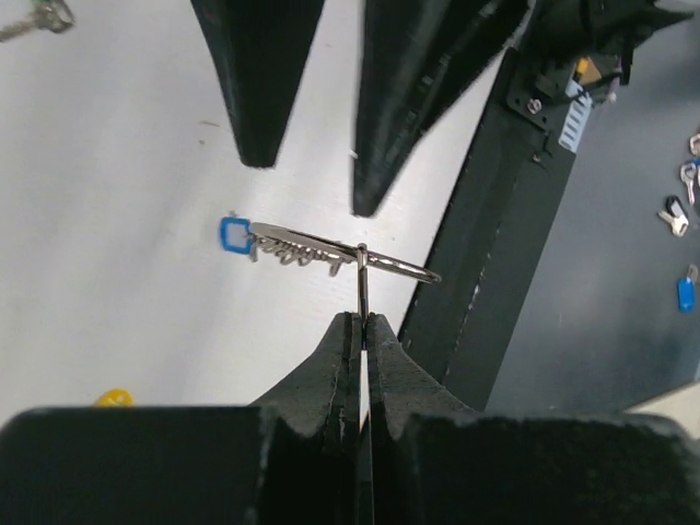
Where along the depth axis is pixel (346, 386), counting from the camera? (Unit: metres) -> Approximately 0.09 metres.
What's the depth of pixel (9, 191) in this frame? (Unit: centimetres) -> Approximately 35 centimetres.
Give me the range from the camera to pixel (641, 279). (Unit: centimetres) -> Approximately 59 centimetres.
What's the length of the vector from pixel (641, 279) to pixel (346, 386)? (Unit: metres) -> Approximately 0.62 metres.
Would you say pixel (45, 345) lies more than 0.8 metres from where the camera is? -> Nope.
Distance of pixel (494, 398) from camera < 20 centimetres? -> Nope.
